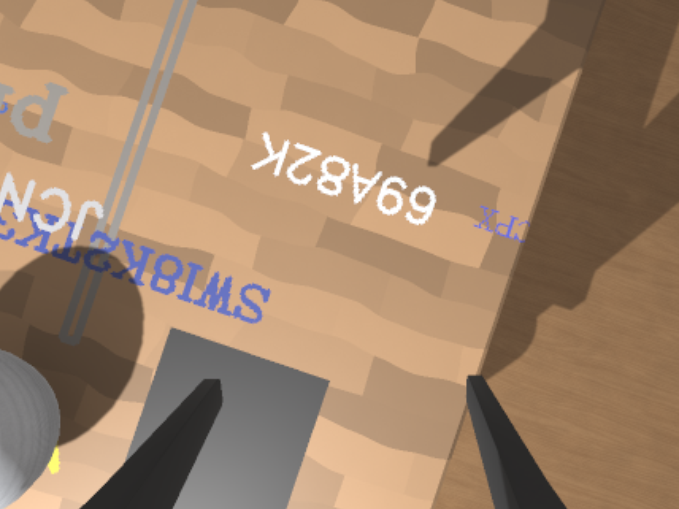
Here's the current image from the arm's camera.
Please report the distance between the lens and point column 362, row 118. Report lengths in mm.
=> Around 229 mm.
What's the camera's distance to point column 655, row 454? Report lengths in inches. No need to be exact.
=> Around 35 in.
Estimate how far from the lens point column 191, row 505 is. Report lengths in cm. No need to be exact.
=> Around 22 cm.
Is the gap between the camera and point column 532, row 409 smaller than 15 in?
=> No.
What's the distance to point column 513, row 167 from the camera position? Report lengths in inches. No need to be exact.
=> Around 9 in.
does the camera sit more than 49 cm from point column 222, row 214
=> No.
